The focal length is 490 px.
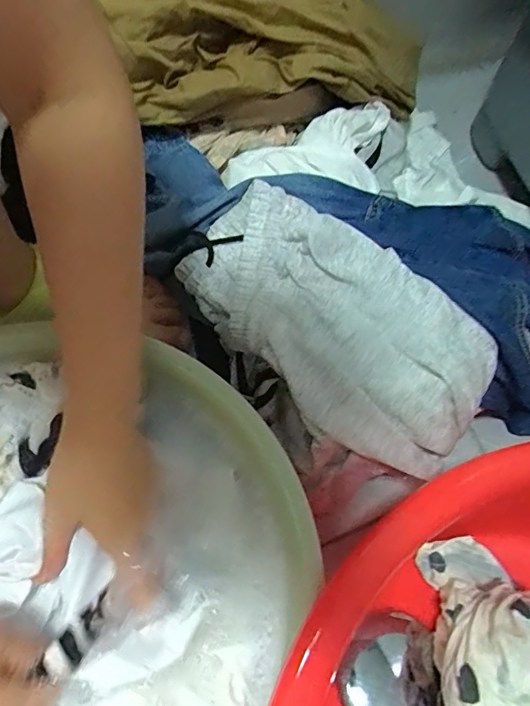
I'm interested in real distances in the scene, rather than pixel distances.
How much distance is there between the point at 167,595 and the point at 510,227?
46.4 centimetres

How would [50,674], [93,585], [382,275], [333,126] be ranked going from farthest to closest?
1. [333,126]
2. [382,275]
3. [93,585]
4. [50,674]

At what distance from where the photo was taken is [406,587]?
45.5cm

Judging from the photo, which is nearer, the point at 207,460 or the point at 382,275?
the point at 207,460

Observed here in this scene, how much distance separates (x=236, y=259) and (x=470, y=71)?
1.270ft

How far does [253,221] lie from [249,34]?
17.8cm

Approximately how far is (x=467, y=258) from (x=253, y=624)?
351mm

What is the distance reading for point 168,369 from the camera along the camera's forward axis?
38.3 centimetres

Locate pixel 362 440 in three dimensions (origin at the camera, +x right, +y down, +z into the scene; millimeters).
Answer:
(79, 71, 398)

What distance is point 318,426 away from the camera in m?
0.396

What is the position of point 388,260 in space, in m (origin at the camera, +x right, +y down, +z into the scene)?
(0.107, -0.080, 0.427)

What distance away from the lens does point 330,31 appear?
1.448ft

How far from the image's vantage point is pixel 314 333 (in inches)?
15.80

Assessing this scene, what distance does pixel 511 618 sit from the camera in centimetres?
35.9

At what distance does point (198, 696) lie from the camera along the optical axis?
12.95 inches

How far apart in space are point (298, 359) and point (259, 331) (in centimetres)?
4.1

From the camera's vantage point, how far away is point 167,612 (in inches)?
13.39

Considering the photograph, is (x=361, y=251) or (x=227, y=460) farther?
(x=361, y=251)

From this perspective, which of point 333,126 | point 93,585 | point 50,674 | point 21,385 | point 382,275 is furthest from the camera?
point 333,126

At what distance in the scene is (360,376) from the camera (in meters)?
0.393

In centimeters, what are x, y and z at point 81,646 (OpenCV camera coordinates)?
(-11.9, 19.1, 31.8)

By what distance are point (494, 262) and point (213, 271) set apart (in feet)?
0.846

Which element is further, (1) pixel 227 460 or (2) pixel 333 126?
(2) pixel 333 126
